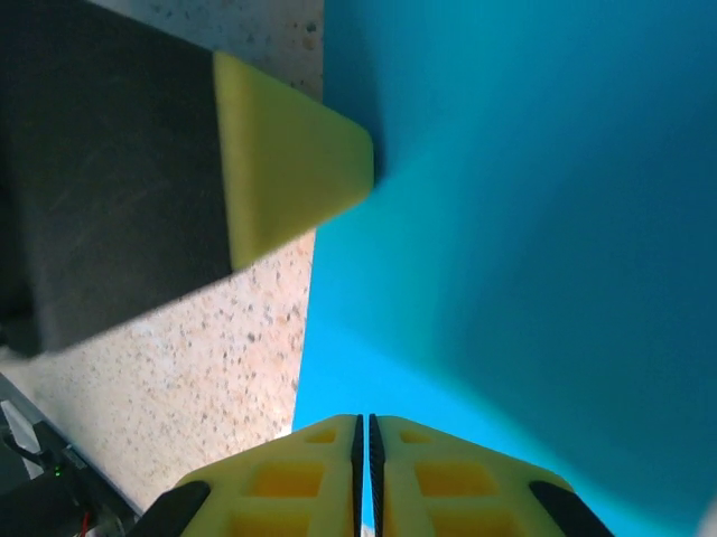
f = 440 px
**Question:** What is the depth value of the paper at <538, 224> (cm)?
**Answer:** around 8.2 cm

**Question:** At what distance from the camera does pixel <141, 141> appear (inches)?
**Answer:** around 2.6 in

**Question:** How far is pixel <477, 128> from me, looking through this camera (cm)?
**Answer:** around 8.4 cm

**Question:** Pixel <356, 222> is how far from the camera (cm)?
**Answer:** around 11.0 cm

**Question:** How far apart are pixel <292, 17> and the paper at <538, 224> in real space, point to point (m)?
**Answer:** around 0.074 m

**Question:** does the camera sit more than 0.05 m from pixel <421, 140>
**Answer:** yes

